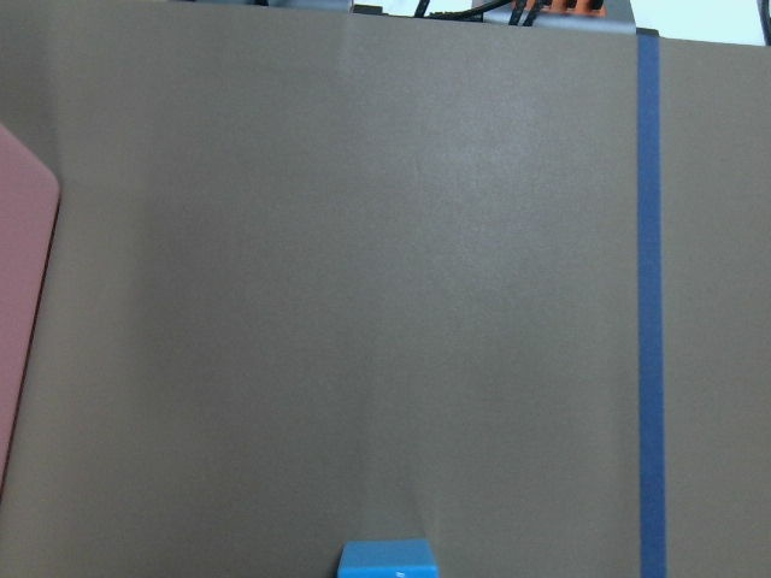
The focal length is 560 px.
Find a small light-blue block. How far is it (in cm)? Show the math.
Location: (394, 559)
Opposite edges: (341, 558), (434, 558)
Size in the image = 434 - 341 = 93 px
True size ≈ 3.1 cm
Distance = focal length * true size / size in the image = 560 * 3.1 / 93 = 18.7 cm
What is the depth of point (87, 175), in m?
0.236
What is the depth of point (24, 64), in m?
0.247
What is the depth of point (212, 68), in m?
0.249
